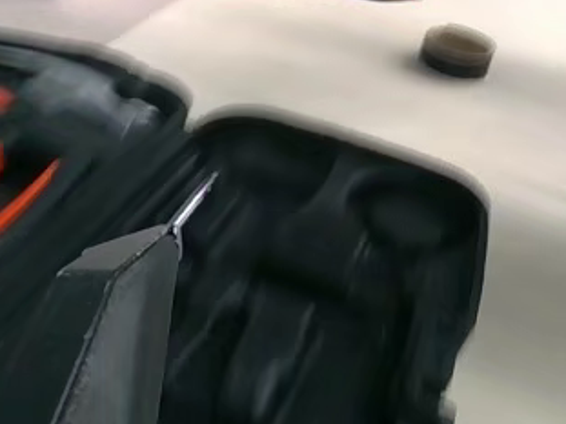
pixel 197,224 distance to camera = 28 centimeters
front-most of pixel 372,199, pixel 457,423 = Pixel 457,423
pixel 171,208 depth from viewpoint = 28 centimeters
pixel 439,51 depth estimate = 47 centimeters
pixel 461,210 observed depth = 31 centimeters
